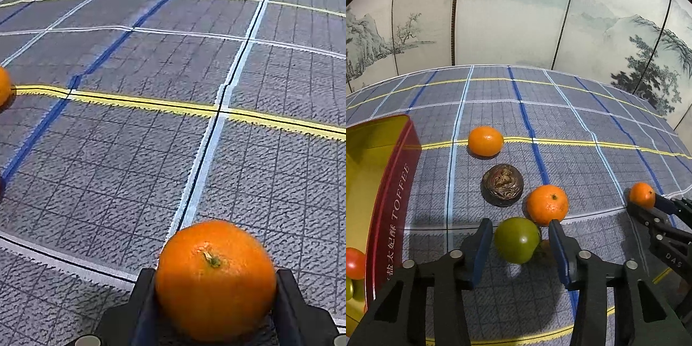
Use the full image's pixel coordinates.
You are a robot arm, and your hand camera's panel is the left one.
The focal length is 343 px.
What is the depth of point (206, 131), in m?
0.185
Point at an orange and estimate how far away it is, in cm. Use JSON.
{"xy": [215, 280], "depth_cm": 9.8}
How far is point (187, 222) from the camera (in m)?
0.147
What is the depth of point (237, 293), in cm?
9.9
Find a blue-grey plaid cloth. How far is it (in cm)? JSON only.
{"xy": [328, 175], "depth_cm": 16.6}
